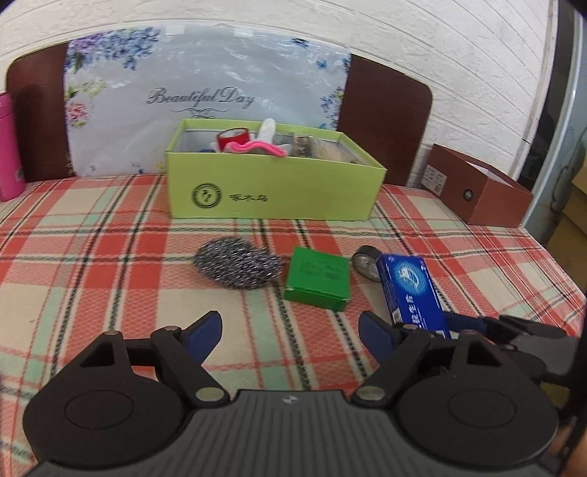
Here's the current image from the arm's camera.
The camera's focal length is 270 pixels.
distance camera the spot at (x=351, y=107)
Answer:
The spot at (x=351, y=107) sits about 44.3 cm away.
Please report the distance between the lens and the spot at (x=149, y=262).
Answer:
Close to 25.6 cm.
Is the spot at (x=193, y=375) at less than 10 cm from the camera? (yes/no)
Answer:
Yes.
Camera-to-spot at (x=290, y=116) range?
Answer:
Roughly 42.9 cm.
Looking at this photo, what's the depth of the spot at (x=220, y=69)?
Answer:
Roughly 35.0 cm from the viewpoint.
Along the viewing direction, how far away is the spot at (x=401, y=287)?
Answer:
Roughly 24.3 cm.
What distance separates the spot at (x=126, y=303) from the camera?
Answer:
Roughly 21.3 cm from the viewpoint.
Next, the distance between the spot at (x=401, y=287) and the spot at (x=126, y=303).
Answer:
Looks like 25.6 cm.
